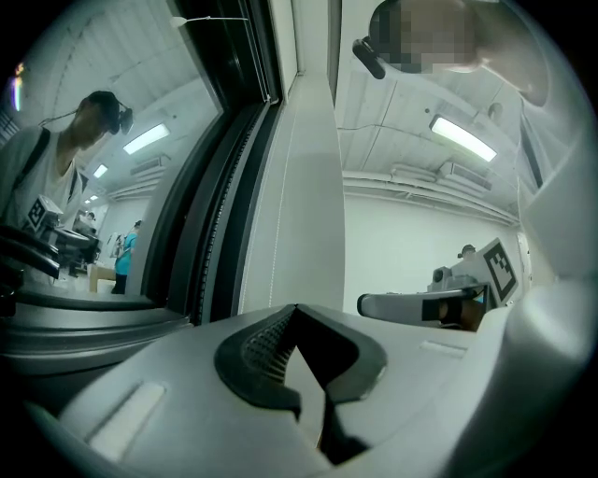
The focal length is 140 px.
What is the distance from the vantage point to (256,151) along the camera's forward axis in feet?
1.201

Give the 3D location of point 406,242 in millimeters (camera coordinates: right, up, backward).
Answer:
(1795, -76, -1974)

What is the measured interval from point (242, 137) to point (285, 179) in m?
0.176

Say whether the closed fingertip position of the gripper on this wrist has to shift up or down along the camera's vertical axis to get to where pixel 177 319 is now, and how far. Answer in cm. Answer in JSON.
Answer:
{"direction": "down", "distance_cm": 8.9}

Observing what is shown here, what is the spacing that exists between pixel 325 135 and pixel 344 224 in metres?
0.337

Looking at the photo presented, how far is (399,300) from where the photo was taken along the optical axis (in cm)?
10.2

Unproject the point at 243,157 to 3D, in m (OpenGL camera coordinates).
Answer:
(-0.138, 0.206, -0.319)

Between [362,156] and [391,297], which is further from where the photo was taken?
[362,156]

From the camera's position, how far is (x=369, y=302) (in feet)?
0.382

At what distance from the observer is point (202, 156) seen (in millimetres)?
315

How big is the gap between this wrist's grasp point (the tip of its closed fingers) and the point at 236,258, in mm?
219

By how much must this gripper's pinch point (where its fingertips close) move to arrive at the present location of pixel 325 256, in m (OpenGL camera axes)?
(0.054, 0.012, -0.194)

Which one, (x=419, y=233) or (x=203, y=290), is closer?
(x=203, y=290)

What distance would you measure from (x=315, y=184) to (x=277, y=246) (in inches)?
7.55

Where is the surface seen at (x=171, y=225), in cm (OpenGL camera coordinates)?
(-28.5, 2.8, -25.6)

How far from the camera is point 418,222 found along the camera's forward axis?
6.647 ft

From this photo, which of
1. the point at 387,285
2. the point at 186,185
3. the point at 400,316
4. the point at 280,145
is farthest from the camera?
the point at 387,285

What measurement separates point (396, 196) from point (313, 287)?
256.9 centimetres

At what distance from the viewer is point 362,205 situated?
7.124ft

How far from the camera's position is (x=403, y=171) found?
65.68 inches

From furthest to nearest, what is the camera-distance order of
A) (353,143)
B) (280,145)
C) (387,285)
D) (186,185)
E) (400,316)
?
(387,285)
(353,143)
(280,145)
(186,185)
(400,316)

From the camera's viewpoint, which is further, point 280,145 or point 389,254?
point 389,254

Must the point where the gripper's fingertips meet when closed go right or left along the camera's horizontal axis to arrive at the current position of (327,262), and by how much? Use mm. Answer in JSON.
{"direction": "right", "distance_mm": 57}

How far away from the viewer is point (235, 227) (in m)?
0.300

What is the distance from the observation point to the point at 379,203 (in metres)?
2.156

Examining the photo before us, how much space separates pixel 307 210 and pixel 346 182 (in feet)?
5.904

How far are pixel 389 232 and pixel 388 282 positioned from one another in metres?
0.781
